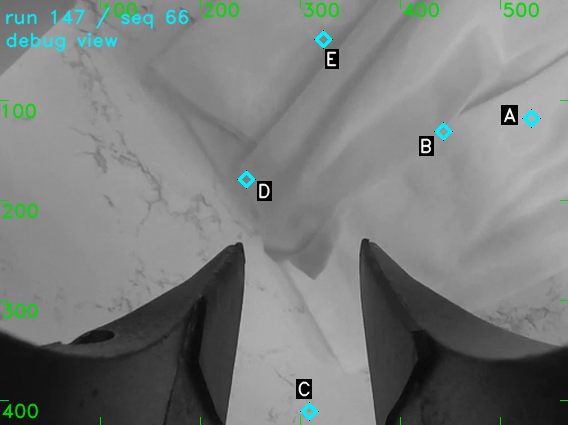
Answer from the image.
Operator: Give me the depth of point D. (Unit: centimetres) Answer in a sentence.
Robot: From the lens, point D is about 21.4 centimetres away.
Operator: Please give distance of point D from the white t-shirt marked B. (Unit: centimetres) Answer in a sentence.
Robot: Point D and the white t-shirt marked B are 9.6 centimetres apart.
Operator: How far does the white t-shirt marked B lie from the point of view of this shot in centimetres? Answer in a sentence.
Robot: Seen from the camera, the white t-shirt marked B lies at a depth of 19.6 centimetres.
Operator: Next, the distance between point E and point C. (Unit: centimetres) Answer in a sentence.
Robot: A string stretched from point E to point C would measure 20.7 centimetres.
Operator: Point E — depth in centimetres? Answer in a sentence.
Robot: Point E sits 18.8 centimetres from the camera.
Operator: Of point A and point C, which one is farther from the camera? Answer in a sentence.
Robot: Seen from the camera, of point C and point A the further one is point C.
